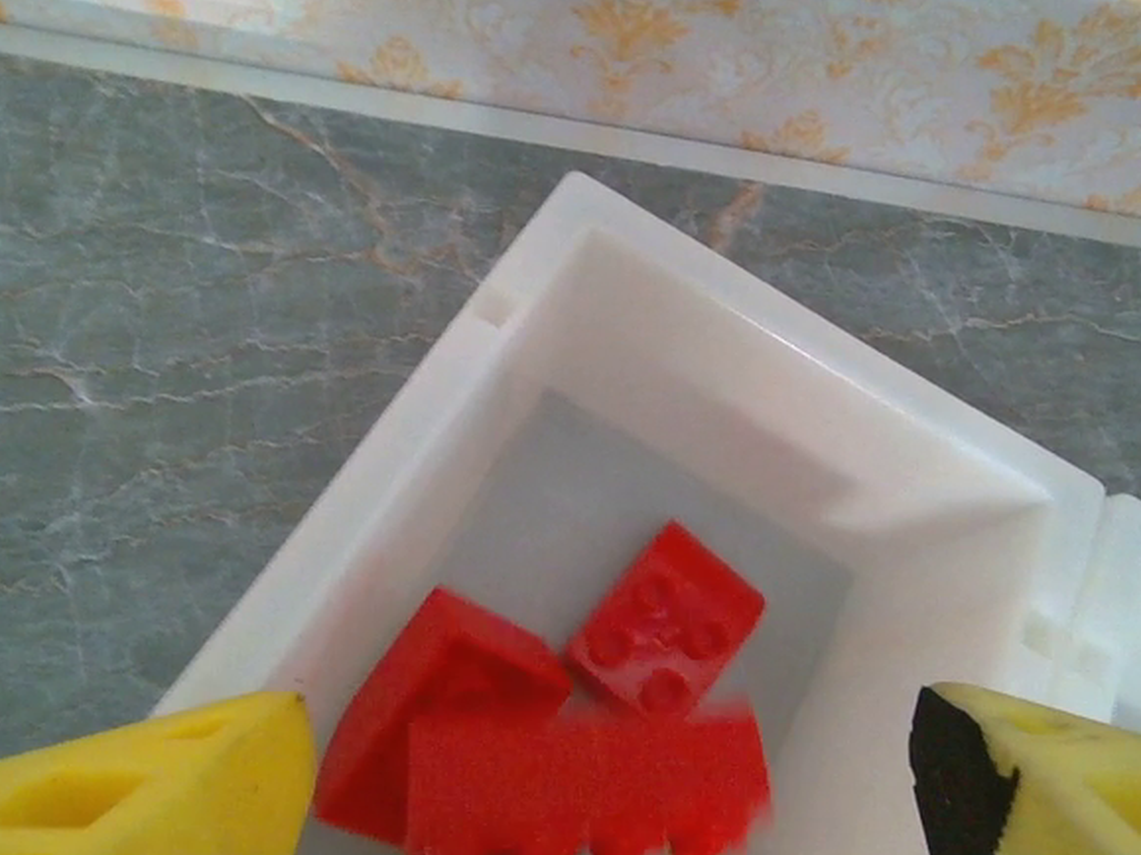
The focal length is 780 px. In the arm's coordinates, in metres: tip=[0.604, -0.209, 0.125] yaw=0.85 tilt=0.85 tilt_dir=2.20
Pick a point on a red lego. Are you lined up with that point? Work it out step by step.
Red lego: at (680, 611)
Where the gripper would land, going straight down: (544, 734)
Error right in the picture ~ 0.036 m
Error up in the picture ~ 0.027 m
Picture right, in the arm's axes = (cos(yaw), sin(yaw)) = (cos(0.85), sin(0.85)) = (0.660, 0.751)
Picture up, in the arm's axes = (-sin(yaw), cos(yaw)) = (-0.751, 0.660)
Move = error right * picture right + error up * picture up = 0.036 * (0.660, 0.751) + 0.027 * (-0.751, 0.660) = (0.003, 0.045) m
Goal = tip + move = (0.604, -0.209) + (0.003, 0.045) = (0.607, -0.164) m
Length of the move = sqrt(0.003**2 + 0.045**2) = 0.045 m
Lined up (within 0.02 m)? 0.045 >= 0.02, so no
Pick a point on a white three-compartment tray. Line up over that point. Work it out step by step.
White three-compartment tray: at (625, 385)
Where the gripper would land, going straight down: (544, 734)
Error right in the picture ~ 0.020 m
Error up in the picture ~ 0.077 m
Picture right, in the arm's axes = (cos(yaw), sin(yaw)) = (cos(0.85), sin(0.85)) = (0.660, 0.751)
Picture up, in the arm's axes = (-sin(yaw), cos(yaw)) = (-0.751, 0.660)
Move = error right * picture right + error up * picture up = 0.020 * (0.660, 0.751) + 0.077 * (-0.751, 0.660) = (-0.045, 0.066) m
Goal = tip + move = (0.604, -0.209) + (-0.045, 0.066) = (0.559, -0.143) m
Length of the move = sqrt((-0.045)**2 + 0.066**2) = 0.080 m
Lined up before the move (within 0.02 m)? 0.080 >= 0.02, so no
